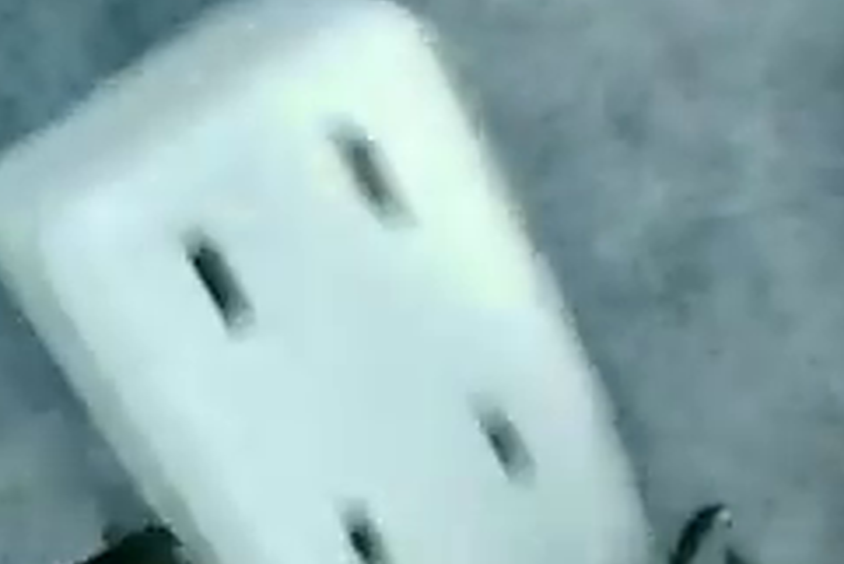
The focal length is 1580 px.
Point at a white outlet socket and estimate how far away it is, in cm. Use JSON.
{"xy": [281, 278], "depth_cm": 11.8}
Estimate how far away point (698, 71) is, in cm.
12.7
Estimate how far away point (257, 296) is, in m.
0.12
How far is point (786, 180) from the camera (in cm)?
13.0
